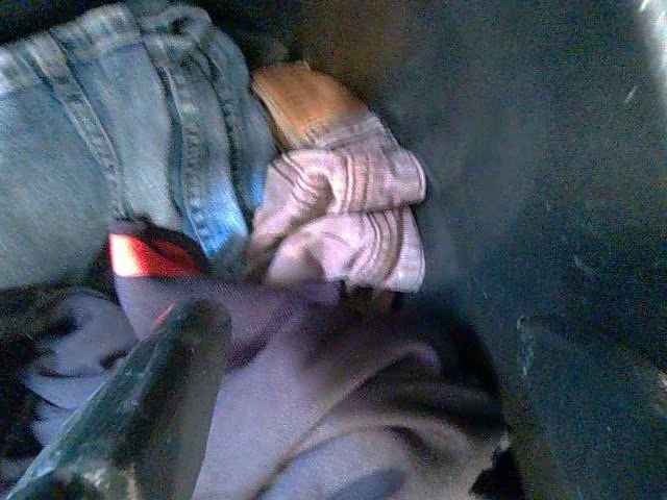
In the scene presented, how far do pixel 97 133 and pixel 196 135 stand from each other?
41 mm

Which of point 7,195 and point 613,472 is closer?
point 613,472

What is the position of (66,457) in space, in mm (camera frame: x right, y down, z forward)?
(-36, 27, 56)

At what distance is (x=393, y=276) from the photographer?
0.200 m

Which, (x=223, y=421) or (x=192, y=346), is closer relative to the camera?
(x=192, y=346)

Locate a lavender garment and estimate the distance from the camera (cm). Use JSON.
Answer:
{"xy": [302, 384], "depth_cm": 13.1}

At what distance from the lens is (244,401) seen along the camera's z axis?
133 mm

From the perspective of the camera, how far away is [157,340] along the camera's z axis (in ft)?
0.249

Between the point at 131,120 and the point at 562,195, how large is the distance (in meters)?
0.173

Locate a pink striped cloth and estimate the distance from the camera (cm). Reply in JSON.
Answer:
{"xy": [344, 219], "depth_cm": 19.2}

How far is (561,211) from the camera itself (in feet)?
0.348

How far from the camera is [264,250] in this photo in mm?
198

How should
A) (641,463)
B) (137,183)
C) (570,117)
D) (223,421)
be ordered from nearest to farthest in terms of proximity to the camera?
1. (641,463)
2. (570,117)
3. (223,421)
4. (137,183)

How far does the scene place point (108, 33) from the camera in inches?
6.98

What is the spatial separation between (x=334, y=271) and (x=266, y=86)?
0.353 feet

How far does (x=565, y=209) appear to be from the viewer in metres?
0.104

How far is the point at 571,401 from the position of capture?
82mm

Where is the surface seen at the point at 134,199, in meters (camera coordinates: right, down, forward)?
(-0.088, -0.023, 0.185)

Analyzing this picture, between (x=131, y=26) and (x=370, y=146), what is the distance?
0.118 m
